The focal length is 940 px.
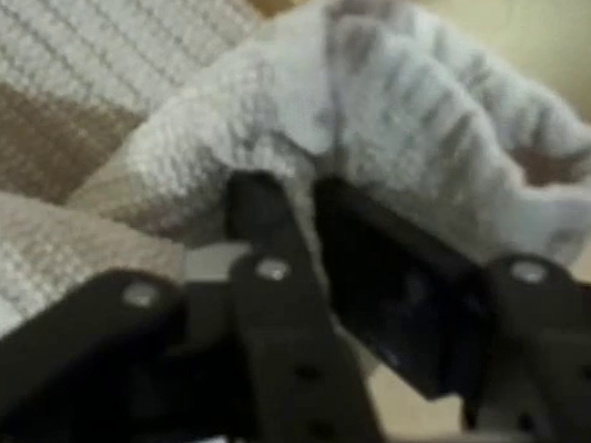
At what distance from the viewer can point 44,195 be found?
18.0cm

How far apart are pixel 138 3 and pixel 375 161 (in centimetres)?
5.0

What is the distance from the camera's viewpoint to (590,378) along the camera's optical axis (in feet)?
0.346

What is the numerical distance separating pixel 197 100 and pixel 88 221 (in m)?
0.029

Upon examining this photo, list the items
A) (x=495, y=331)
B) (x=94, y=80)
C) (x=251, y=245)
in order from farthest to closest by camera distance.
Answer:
(x=94, y=80)
(x=251, y=245)
(x=495, y=331)

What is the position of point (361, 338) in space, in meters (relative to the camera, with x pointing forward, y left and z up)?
(0.152, -0.010, -0.018)

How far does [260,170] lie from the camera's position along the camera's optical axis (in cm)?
16.6

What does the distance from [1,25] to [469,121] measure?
83 millimetres

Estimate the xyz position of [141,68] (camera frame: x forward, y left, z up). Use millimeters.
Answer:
(168, 28, 28)

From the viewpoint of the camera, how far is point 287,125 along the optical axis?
165 mm

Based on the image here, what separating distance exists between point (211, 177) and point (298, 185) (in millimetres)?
16

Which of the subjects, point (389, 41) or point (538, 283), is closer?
point (538, 283)

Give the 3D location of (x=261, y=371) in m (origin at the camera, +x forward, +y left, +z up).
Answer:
(0.101, 0.004, -0.016)

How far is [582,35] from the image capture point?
163 mm

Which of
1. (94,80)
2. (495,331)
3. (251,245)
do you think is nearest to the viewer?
(495,331)

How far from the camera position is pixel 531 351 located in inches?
4.31

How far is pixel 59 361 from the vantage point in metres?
0.105

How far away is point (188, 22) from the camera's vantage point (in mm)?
164

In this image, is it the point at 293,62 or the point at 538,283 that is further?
the point at 293,62

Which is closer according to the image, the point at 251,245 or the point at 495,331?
the point at 495,331

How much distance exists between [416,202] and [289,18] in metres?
0.038

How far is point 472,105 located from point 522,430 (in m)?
0.071

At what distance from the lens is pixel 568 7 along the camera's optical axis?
0.527ft
